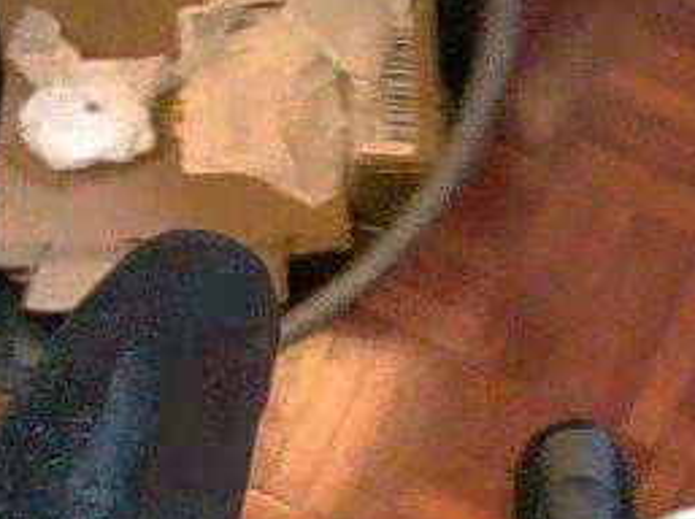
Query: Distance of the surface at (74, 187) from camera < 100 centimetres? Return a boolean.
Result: True
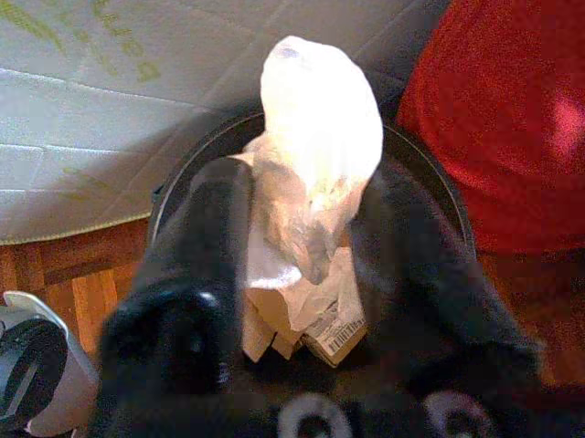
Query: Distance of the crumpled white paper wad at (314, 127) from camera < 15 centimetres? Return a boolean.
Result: True
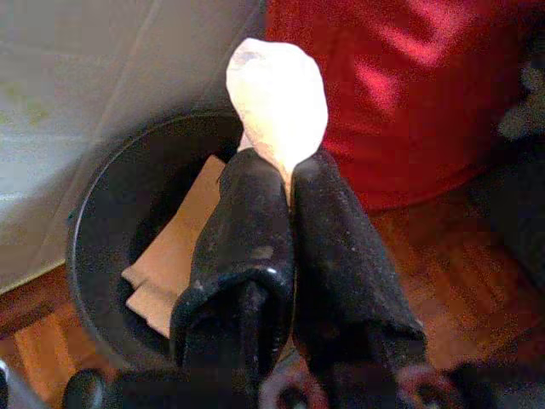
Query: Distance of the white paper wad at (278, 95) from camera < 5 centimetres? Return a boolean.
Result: False
